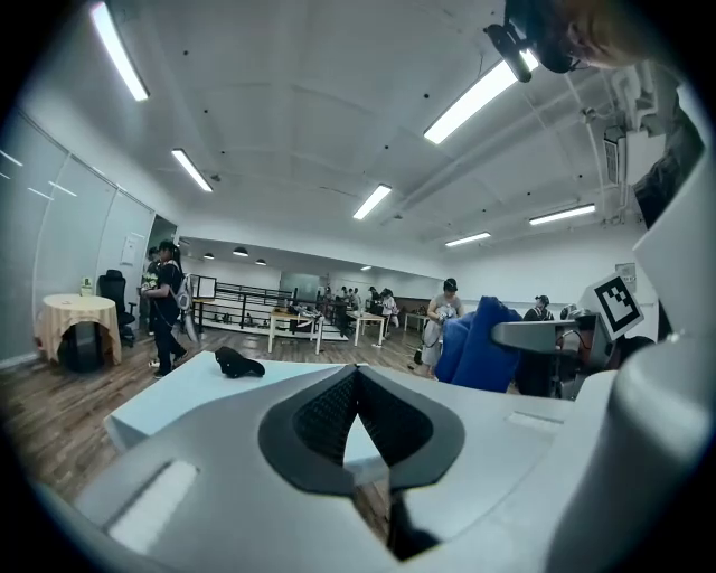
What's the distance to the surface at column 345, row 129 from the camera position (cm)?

I'd say 207.9 cm.

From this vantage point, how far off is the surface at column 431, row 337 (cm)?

The camera is 219.9 cm from the surface at column 431, row 337.

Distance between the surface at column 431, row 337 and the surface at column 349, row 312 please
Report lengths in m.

It comes to 2.740 m.

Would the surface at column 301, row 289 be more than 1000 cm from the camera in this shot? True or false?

false

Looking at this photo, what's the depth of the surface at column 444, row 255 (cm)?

It's about 572.0 cm away.

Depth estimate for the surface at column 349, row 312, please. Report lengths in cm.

Close to 463.9 cm.

